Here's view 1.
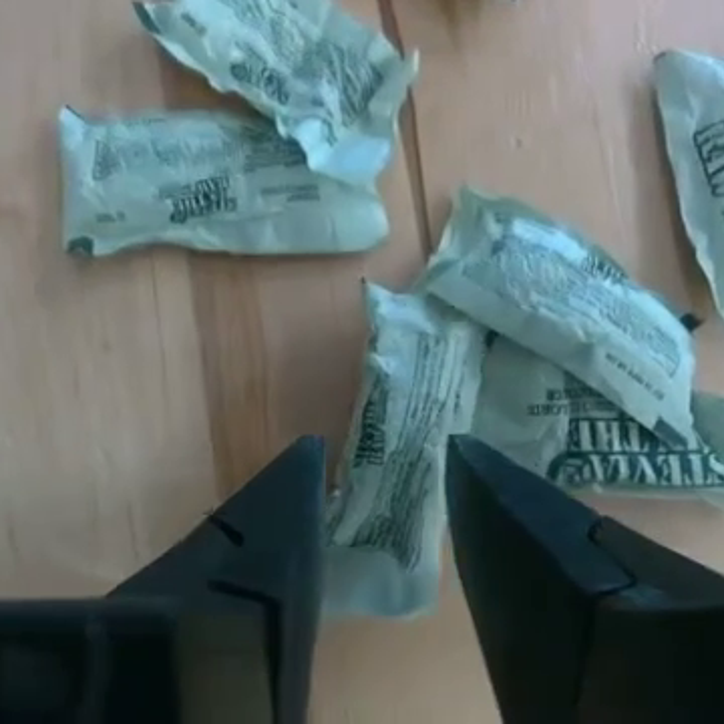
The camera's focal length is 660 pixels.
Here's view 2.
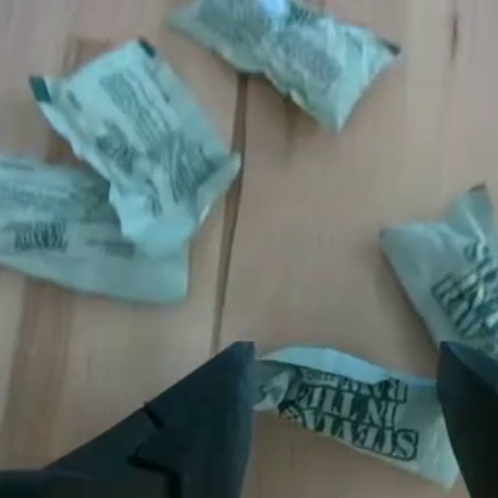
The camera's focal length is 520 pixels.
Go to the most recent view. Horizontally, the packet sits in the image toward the left.
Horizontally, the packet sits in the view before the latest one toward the left.
